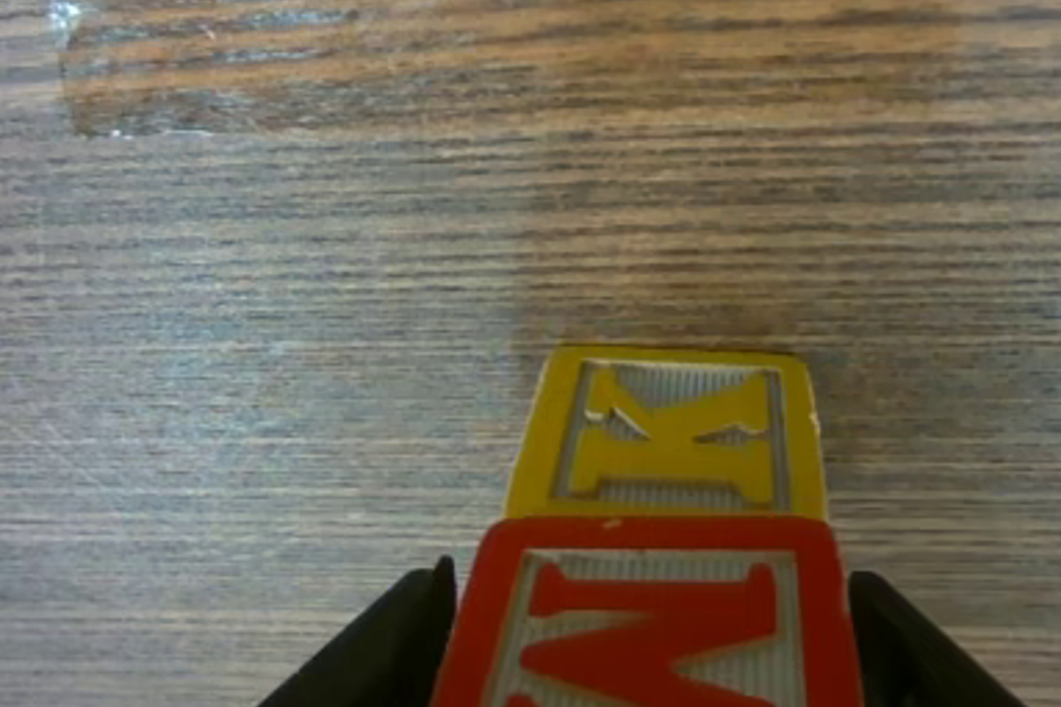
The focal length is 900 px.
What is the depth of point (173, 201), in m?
0.10
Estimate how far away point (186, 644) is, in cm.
14.1
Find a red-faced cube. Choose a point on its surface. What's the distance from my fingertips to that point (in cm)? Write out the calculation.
Where the fingertips would meet: pixel (643, 613), depth ≈ 9.5 cm
Red-faced cube: pixel (649, 661), depth ≈ 6.5 cm
Ahead = object depth - fingertip depth = 6.5 - 9.5 = -3.0 cm
Right of the fingertips ≈ 0.0 cm
Down from the fingertips ≈ -0.7 cm
Straight-line distance = √(ahead² + right² + down²) = √((-3.0)² + 0.0² + (-0.7)²) = 3.1 cm
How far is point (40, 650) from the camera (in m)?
0.14
